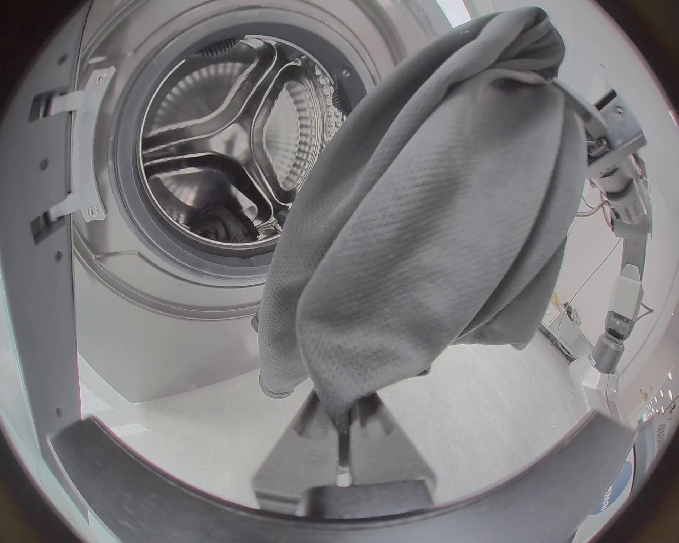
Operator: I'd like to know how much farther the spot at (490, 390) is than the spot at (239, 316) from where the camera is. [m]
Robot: 0.344 m
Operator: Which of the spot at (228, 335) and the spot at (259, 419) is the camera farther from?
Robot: the spot at (259, 419)
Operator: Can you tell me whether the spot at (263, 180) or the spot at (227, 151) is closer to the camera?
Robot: the spot at (227, 151)
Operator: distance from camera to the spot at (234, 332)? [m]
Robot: 0.266 m
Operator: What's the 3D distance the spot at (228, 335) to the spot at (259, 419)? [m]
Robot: 0.231 m
